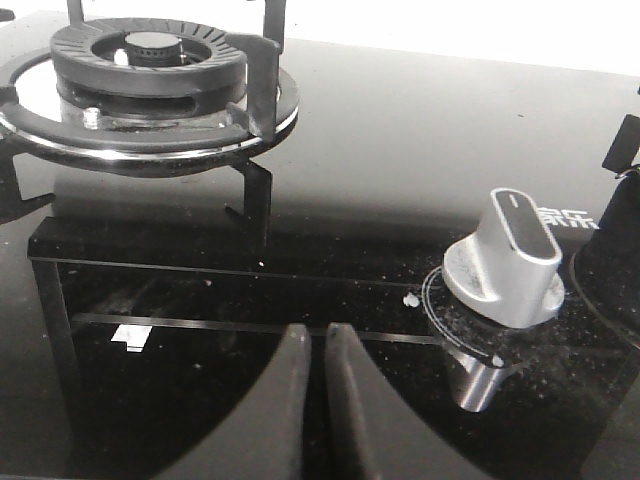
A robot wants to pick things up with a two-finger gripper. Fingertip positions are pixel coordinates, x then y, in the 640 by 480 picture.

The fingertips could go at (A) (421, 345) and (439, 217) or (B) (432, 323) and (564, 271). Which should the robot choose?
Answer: B

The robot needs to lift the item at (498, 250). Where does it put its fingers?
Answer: [[412, 256], [591, 326]]

